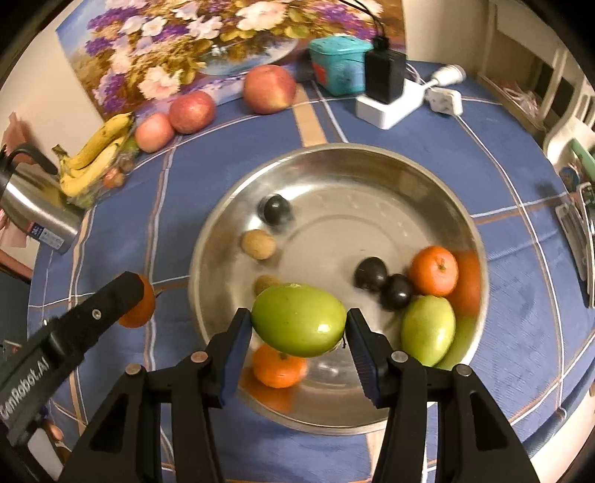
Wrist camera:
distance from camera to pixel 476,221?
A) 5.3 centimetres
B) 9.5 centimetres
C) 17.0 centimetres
C
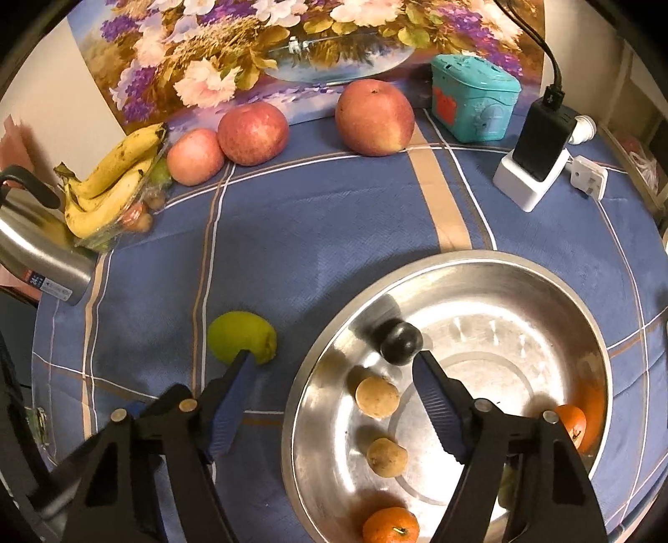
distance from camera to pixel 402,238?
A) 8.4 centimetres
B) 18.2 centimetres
B
